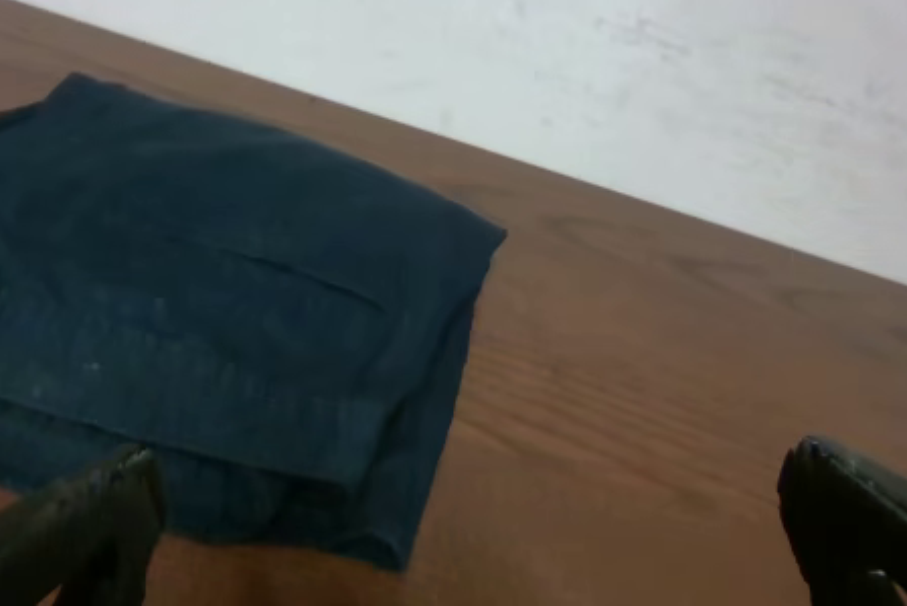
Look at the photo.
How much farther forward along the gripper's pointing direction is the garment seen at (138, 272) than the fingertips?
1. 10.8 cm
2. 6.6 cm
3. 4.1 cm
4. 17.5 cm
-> 4. 17.5 cm
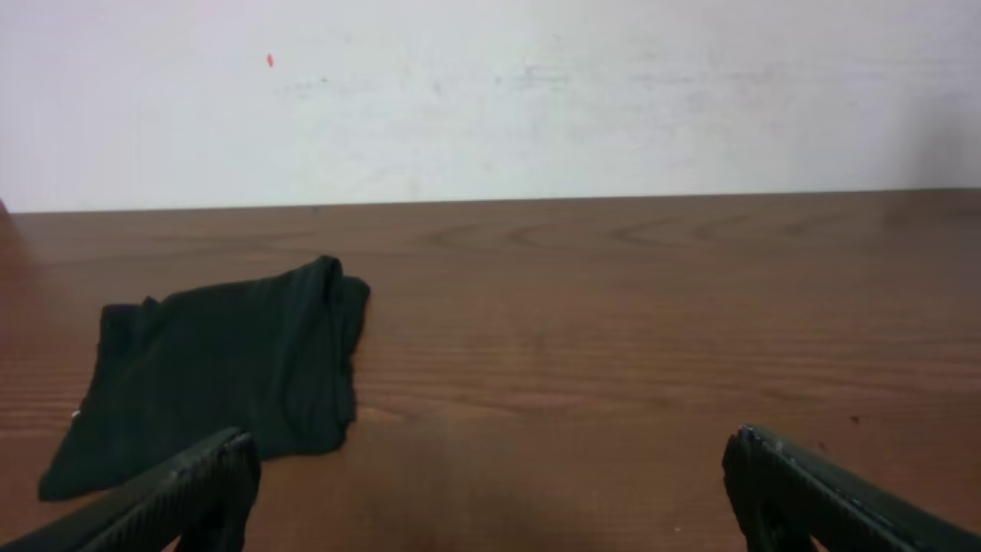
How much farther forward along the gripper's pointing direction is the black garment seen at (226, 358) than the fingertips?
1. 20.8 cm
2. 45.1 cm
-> 1. 20.8 cm
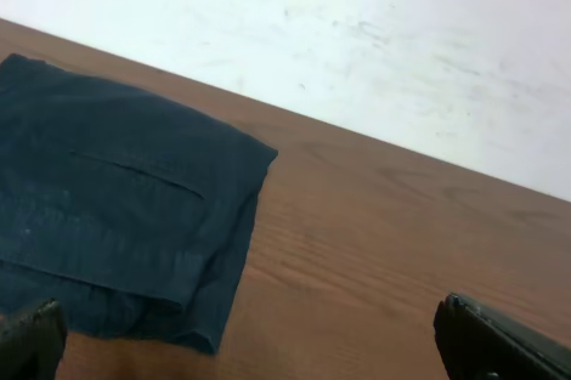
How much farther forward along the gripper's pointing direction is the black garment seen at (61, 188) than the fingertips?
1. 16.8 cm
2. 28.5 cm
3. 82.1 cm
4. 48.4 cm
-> 1. 16.8 cm
